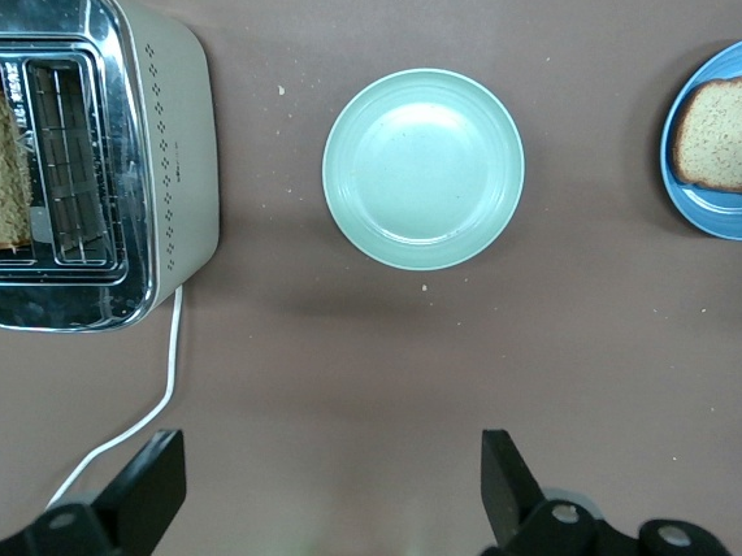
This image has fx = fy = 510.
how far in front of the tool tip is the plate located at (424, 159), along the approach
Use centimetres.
Approximately 36 centimetres.
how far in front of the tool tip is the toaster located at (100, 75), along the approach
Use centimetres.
Approximately 18 centimetres.
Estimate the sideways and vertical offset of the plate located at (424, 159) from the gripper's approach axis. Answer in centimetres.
In the end effector's frame, pointing the fingers straight at the plate located at (424, 159) calls for a shift of 7 centimetres right and 12 centimetres up.
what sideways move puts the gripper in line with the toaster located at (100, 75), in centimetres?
16 centimetres left to line up with the toaster located at (100, 75).
